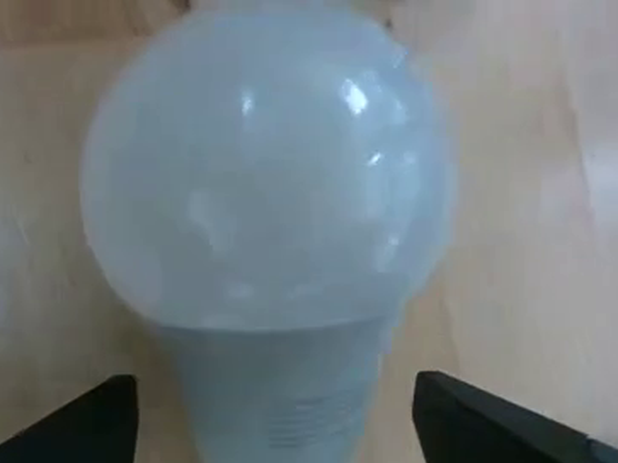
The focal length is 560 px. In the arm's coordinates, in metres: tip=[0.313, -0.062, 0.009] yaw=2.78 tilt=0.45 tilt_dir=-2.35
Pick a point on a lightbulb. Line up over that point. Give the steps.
Lightbulb: at (268, 220)
Where the gripper would land: (296, 402)
Offset right in the picture ≈ -0.012 m
Offset up in the picture ≈ 0.031 m
Picture right, in the arm's axes = (cos(yaw), sin(yaw)) = (cos(2.78), sin(2.78)) = (-0.935, 0.354)
Picture up, in the arm's axes = (-sin(yaw), cos(yaw)) = (-0.354, -0.935)
Move = offset right × picture right + offset up × picture up = -0.012 × (-0.935, 0.354) + 0.031 × (-0.354, -0.935) = (0.000, -0.033) m
Goal = tip + move = (0.313, -0.062) + (0.000, -0.033) = (0.313, -0.095) m
Distance to move = √(0.000² + (-0.033)²) = 0.033 m
Already lined up (within 0.02 m)? 0.033 ≥ 0.02, so no
